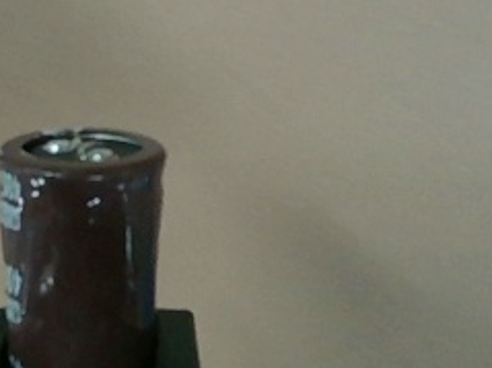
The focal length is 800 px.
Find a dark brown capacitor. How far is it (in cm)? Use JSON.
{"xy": [83, 321], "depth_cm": 13.3}
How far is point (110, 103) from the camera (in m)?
0.276
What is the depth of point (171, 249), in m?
0.277
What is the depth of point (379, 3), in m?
0.249
